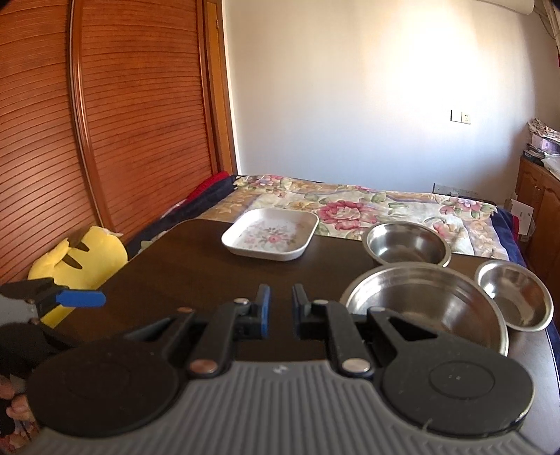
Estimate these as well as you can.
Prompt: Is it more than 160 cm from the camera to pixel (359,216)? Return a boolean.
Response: False

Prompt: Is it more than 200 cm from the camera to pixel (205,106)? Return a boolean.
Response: False

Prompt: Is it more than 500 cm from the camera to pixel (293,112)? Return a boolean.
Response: False

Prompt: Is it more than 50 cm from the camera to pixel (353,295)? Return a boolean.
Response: False

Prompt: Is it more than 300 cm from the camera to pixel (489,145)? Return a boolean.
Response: False

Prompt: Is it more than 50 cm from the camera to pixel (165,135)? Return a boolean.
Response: True

